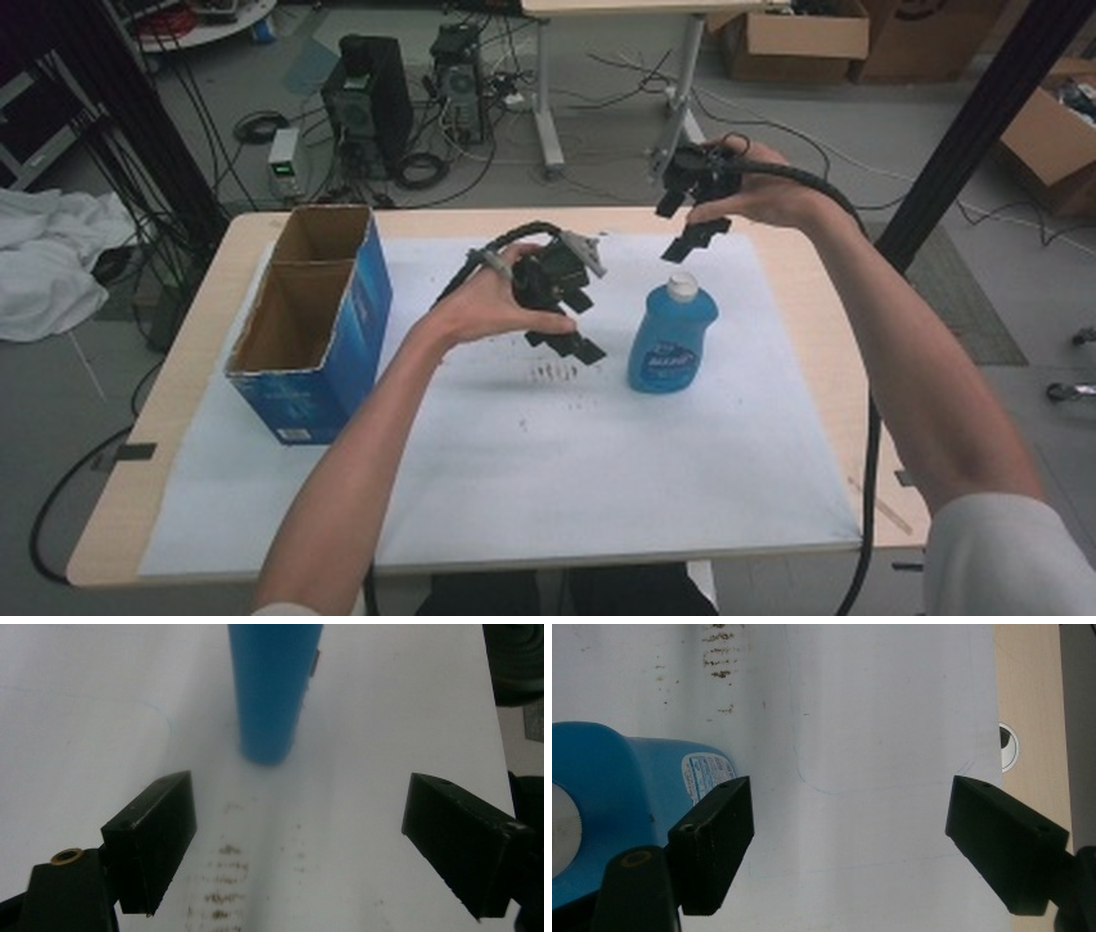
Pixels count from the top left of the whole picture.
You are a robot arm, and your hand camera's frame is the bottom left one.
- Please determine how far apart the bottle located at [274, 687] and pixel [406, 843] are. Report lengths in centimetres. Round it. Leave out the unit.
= 17
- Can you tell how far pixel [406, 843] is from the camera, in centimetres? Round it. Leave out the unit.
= 22
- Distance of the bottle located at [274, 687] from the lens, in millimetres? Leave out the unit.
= 145
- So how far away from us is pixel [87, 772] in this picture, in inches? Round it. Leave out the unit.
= 9
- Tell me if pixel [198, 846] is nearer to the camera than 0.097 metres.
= no
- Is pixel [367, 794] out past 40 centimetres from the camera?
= no
